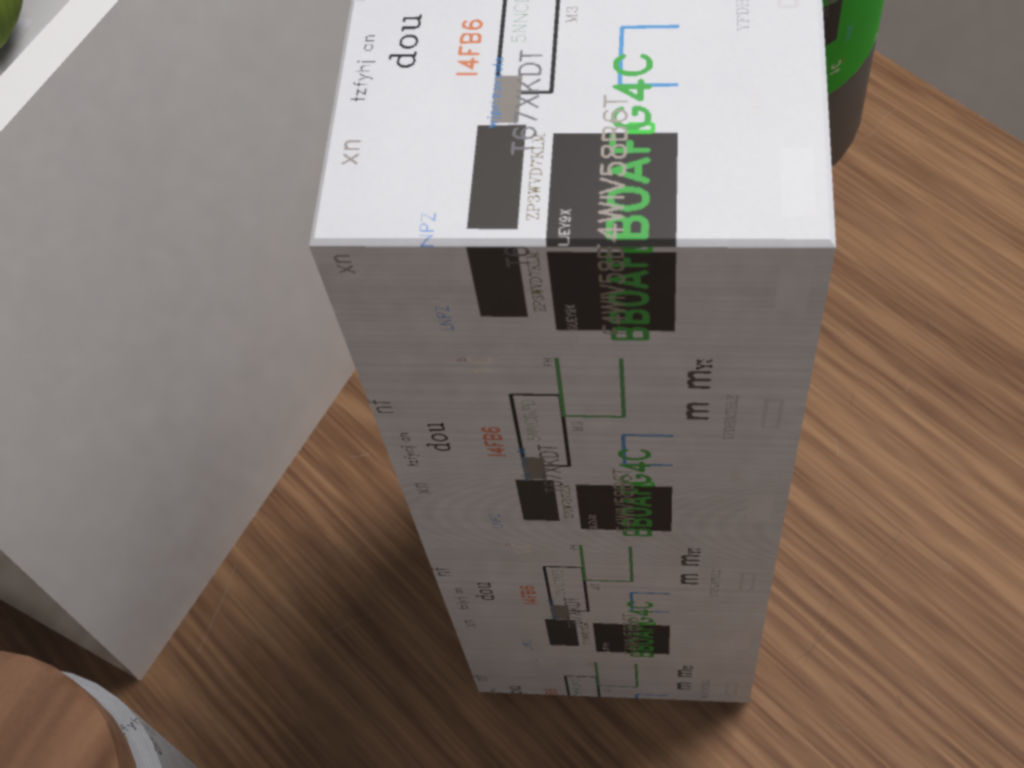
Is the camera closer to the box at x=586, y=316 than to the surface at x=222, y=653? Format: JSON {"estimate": true}
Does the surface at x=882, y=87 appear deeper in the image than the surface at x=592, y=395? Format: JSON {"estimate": true}
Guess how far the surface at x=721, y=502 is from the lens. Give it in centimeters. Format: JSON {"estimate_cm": 24.7}
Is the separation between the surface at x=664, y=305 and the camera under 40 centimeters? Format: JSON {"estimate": true}
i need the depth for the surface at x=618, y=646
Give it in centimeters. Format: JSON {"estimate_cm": 31.9}
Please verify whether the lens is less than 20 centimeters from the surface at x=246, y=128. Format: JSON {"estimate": false}
